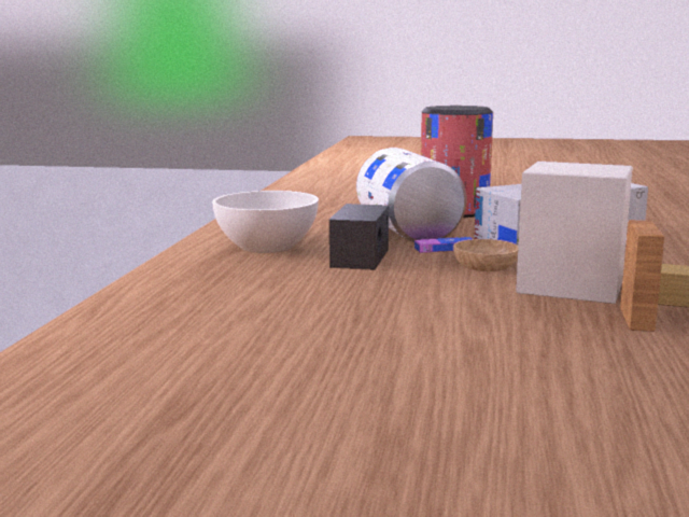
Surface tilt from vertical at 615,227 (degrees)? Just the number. 0
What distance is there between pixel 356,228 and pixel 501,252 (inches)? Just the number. 4.9
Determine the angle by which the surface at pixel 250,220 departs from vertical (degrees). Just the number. 10
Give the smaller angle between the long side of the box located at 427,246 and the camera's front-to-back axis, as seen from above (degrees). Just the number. 77
